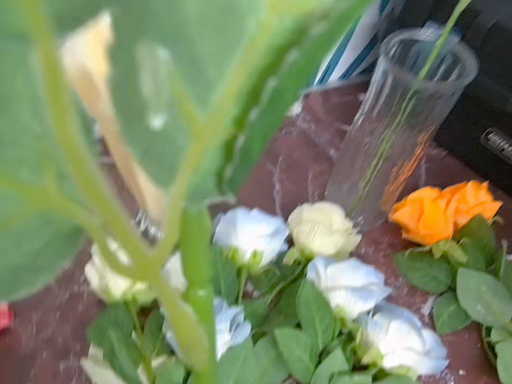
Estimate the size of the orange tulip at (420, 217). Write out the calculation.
True span ≈ 5.6 cm
Edges: (411, 194), (432, 244)
Span in pixels = √((432 − 411)² + (244 − 194)²) = 54 px
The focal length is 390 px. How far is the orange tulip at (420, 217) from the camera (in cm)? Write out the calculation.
Distance = focal length × true span / span in pixels = 390 × 5.6 / 54 = 40.4 cm
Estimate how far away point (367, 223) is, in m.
0.466
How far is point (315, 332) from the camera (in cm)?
35.7
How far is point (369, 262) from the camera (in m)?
0.451
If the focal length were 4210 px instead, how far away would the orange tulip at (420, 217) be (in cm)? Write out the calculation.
Distance = focal length × true span / span in pixels = 4210 × 5.6 / 54 = 436.6 cm
